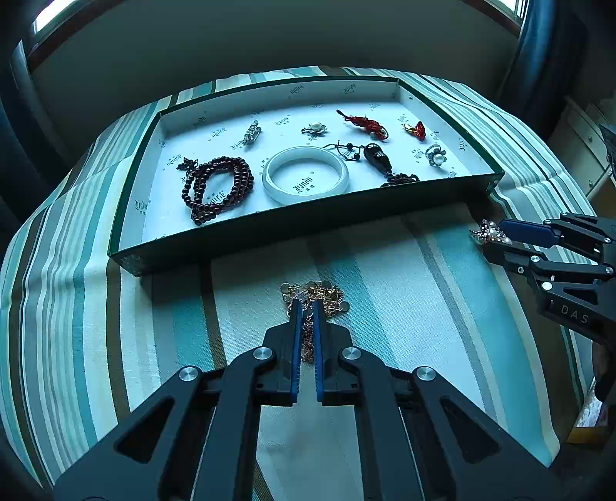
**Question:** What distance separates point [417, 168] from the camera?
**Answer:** 19.8 cm.

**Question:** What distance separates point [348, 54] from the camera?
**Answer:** 55.6 cm.

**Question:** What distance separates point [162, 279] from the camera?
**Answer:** 14.3 cm.

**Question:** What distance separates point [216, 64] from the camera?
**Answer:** 48.3 cm.

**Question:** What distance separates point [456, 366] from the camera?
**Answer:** 11.4 cm.

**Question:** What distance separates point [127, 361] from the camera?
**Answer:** 11.2 cm.

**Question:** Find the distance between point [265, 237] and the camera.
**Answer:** 14.8 cm.

